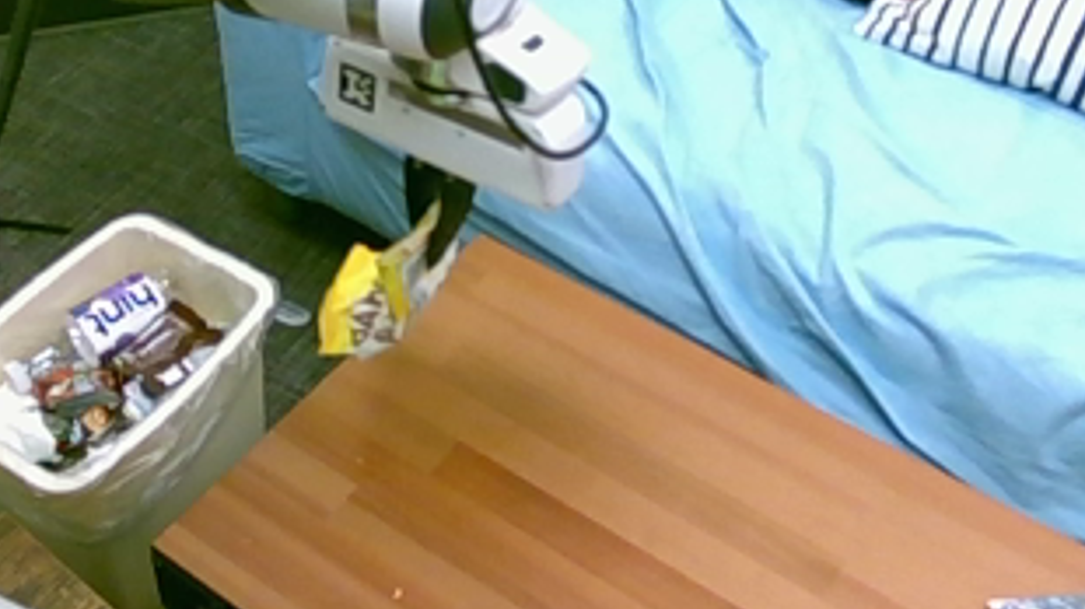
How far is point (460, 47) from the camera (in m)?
0.758
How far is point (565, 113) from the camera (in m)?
0.856
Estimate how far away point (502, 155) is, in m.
0.892
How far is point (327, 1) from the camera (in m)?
0.757
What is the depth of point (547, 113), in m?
0.849
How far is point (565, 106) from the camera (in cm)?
85.9
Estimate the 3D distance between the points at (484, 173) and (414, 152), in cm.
6.4
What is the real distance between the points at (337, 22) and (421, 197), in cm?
22.3
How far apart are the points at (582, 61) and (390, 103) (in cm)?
14.2
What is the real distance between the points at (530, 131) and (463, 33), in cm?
13.7
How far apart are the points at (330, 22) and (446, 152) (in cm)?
17.7
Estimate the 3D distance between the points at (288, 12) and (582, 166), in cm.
22.7
